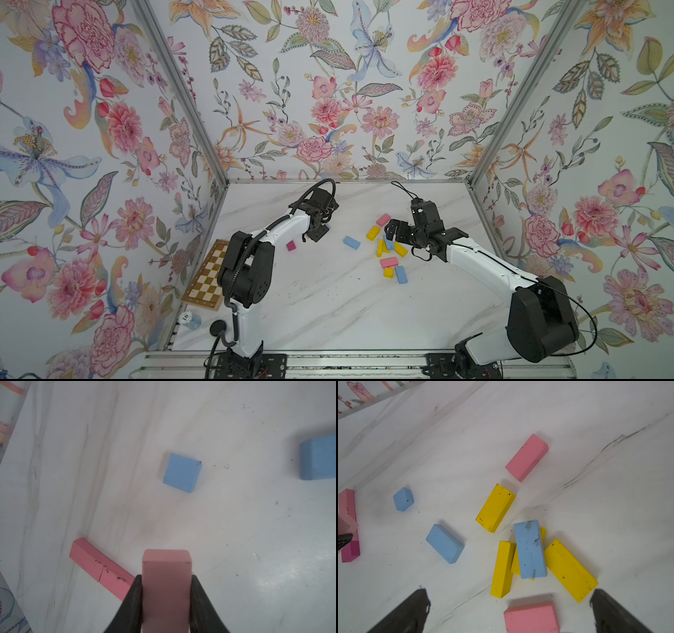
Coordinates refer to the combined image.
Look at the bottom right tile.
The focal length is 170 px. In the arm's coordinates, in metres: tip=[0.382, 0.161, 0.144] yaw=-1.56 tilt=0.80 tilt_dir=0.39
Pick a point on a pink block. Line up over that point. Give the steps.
Pink block: pixel (530, 621)
Where the gripper would land: (540, 578)
Error right in the picture ~ -0.016 m
Error up in the picture ~ -0.046 m
Picture right, in the arm's axes = (cos(yaw), sin(yaw)) = (cos(-1.56), sin(-1.56)) = (0.011, -1.000)
Picture up, in the arm's axes = (-sin(yaw), cos(yaw)) = (1.000, 0.011)
Move = error right * picture right + error up * picture up = -0.016 * (0.011, -1.000) + (-0.046) * (1.000, 0.011) = (-0.046, 0.015) m
New position = tip + move = (0.382, 0.161) + (-0.046, 0.015) = (0.336, 0.176) m
Distance to move = sqrt((-0.046)**2 + 0.015**2) = 0.048 m
Lined up before the move (within 0.02 m)? 0.048 >= 0.02, so no
